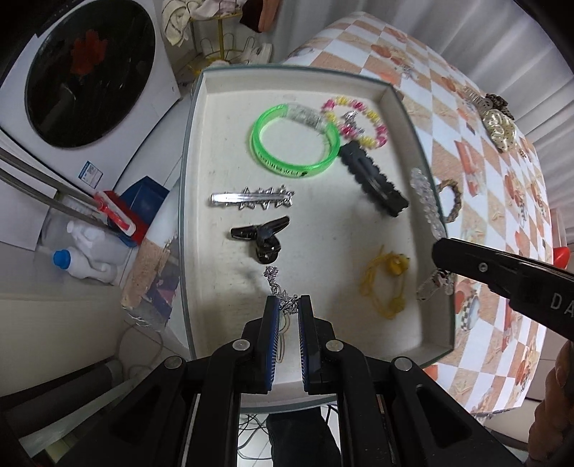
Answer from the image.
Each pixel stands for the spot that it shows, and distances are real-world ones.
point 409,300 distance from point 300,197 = 13.4cm
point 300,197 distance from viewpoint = 17.6cm
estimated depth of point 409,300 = 17.7cm
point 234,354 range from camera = 7.2cm
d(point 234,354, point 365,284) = 13.0cm
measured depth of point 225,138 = 17.8cm
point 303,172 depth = 17.0cm
